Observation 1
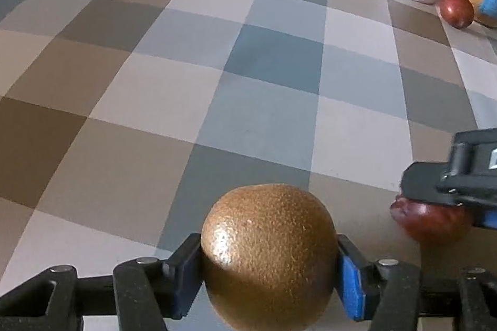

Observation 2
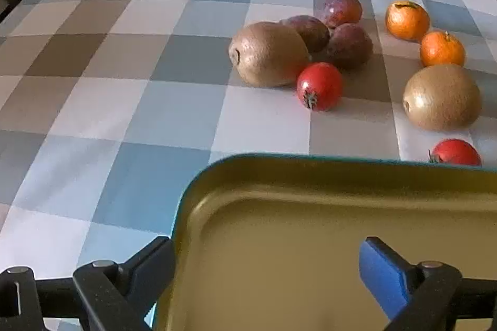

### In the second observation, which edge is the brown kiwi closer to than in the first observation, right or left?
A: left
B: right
B

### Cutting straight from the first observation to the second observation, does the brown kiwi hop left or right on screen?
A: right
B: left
A

